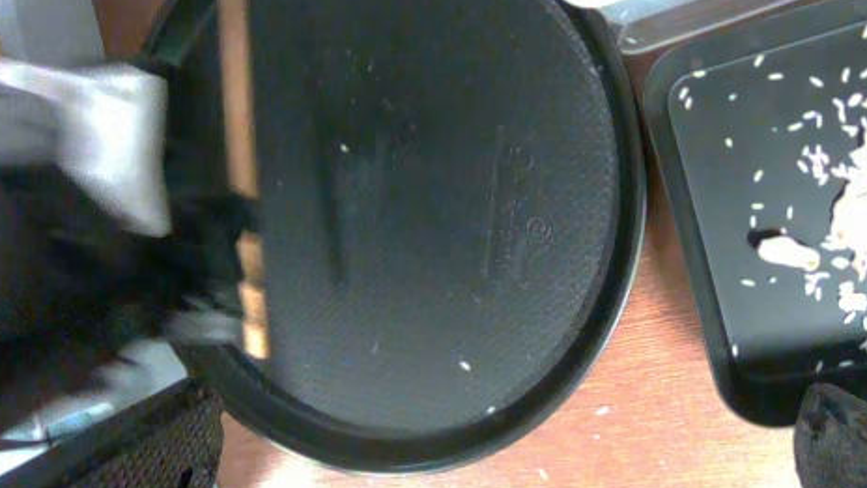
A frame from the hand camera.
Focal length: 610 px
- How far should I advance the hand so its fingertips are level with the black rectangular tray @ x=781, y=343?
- 0.184 metres
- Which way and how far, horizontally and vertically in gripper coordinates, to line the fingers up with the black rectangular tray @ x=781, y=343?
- 0.144 metres to the right, 0.133 metres down
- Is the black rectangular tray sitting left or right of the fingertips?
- right
